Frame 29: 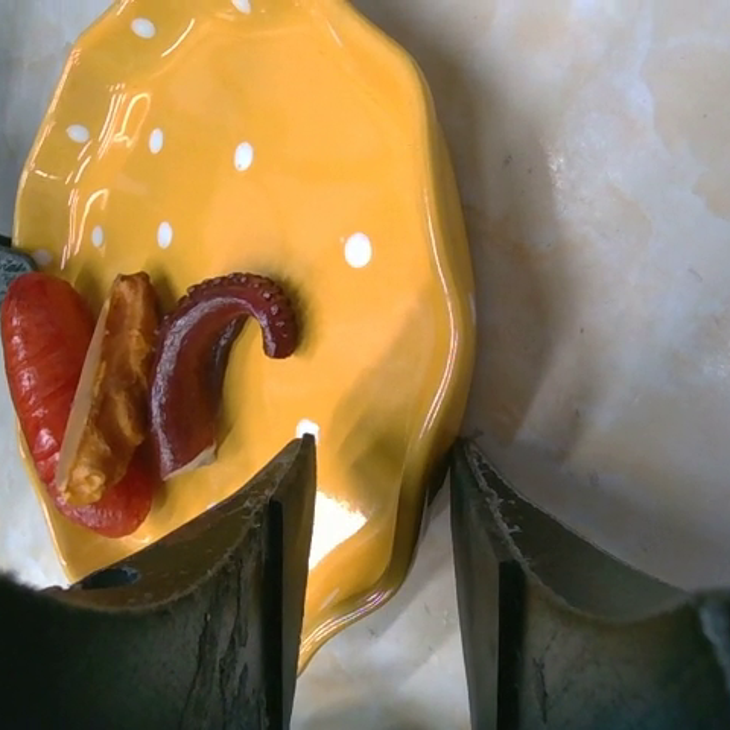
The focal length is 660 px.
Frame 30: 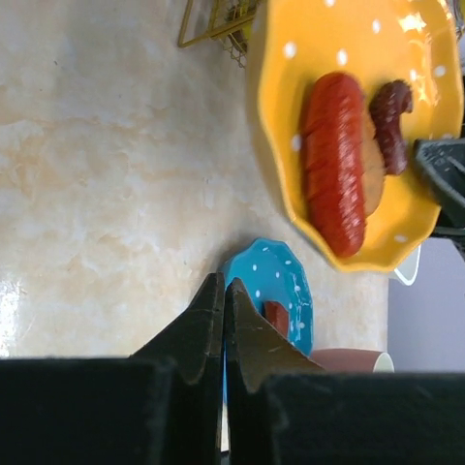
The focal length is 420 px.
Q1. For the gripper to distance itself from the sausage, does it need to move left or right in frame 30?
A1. left

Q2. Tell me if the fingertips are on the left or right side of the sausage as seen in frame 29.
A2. right

